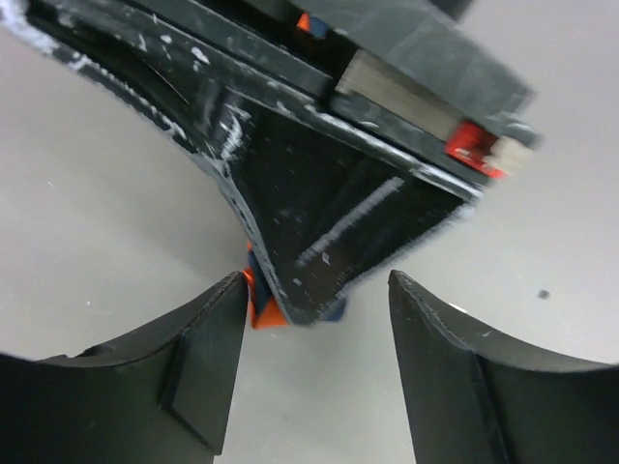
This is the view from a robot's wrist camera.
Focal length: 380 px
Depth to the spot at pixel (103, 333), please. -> 18.4 cm.
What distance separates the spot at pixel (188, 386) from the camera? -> 8.4 cm.
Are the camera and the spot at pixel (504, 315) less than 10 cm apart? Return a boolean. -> False
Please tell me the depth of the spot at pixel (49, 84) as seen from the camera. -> 18.9 cm.
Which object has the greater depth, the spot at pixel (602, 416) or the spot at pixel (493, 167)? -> The spot at pixel (493, 167).
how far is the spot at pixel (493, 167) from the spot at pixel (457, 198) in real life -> 1.2 cm.
